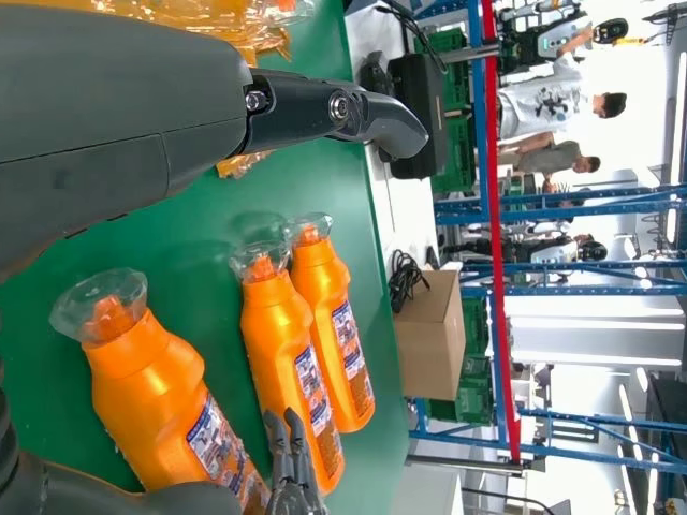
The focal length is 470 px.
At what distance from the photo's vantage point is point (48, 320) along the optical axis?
29.5cm

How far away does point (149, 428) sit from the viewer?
30.5cm

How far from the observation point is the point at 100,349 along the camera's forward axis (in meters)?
0.288

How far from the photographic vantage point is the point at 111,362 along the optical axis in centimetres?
29.1

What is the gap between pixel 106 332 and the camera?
288 mm
